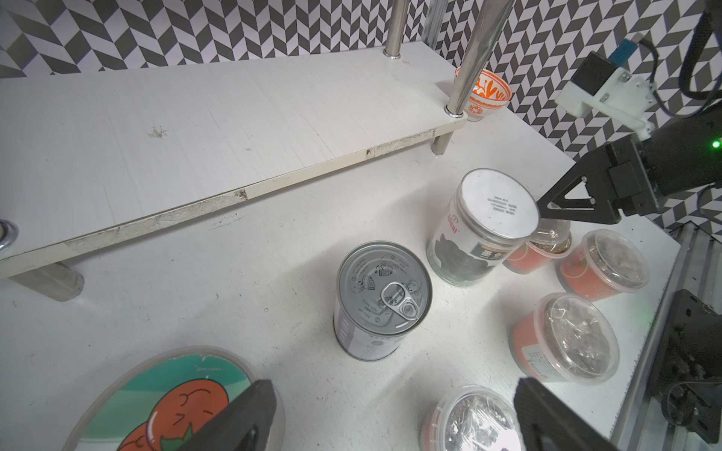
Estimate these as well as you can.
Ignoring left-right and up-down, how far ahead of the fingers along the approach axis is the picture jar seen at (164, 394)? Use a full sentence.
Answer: The forward offset of the picture jar seen at (164, 394) from the gripper's fingertips along the gripper's pointing direction is 19 millimeters.
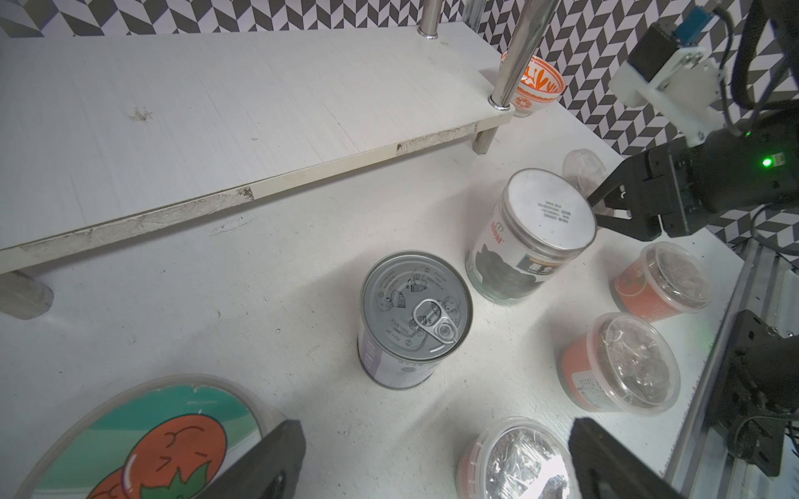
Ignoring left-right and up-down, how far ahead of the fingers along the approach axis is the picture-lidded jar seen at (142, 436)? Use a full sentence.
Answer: The forward offset of the picture-lidded jar seen at (142, 436) from the gripper's fingertips along the gripper's pointing direction is 11 millimeters.
